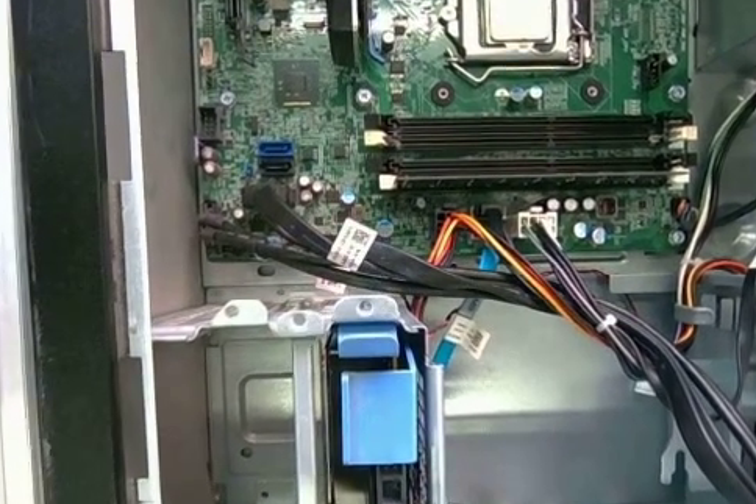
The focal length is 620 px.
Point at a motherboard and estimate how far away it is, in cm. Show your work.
Location: (400, 74)
Edges: (197, 89), (688, 89)
Apparent size = 688 - 197 = 491 px
Actual size ~ 24.3 cm
Depth = focal length * actual size / apparent size = 620 * 24.3 / 491 = 30.7 cm
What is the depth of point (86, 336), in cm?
14.9
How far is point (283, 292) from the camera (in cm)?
31.7
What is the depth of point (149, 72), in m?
0.229
